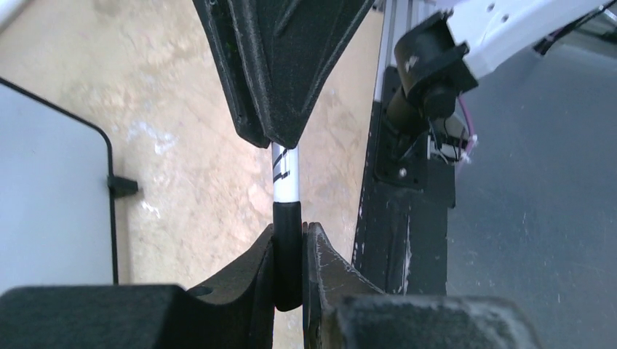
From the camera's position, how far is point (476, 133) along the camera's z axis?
459mm

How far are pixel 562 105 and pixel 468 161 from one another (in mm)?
245

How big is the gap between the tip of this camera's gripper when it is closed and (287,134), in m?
0.058

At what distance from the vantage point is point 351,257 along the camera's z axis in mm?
356

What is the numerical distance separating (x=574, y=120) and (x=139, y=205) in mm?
655

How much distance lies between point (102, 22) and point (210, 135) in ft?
0.775

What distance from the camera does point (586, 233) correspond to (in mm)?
420

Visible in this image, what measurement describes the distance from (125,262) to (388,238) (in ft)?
0.931

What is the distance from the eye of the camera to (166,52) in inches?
16.81

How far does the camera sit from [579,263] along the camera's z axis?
1.306 feet

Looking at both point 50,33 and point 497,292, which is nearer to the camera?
point 497,292

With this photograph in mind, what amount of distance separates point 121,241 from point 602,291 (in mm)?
567

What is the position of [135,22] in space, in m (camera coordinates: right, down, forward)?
(-0.252, -0.220, 0.439)

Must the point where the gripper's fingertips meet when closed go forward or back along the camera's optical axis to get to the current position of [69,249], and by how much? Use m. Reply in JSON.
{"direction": "forward", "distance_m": 0.106}

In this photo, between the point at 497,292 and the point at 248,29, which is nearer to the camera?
the point at 248,29

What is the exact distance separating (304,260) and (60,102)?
41.8cm

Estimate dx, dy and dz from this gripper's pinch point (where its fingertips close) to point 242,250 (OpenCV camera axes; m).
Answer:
(-0.068, 0.055, 0.188)

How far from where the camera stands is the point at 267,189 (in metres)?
0.371

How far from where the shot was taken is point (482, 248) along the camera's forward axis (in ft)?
1.253

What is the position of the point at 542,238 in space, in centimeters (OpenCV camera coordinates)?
(29.9, 8.0, 40.4)

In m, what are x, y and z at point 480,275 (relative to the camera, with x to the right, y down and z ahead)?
(0.198, 0.117, 0.366)

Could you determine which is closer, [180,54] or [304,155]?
[304,155]

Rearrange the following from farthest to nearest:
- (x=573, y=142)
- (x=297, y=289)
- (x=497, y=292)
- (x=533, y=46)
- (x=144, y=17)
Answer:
(x=533, y=46), (x=573, y=142), (x=144, y=17), (x=497, y=292), (x=297, y=289)

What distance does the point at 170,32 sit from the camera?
443 millimetres

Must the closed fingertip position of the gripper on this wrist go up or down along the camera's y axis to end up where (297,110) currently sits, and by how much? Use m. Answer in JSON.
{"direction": "up", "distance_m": 0.047}

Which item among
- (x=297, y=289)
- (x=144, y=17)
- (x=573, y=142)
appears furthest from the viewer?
(x=573, y=142)

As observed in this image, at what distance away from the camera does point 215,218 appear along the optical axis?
0.345 m
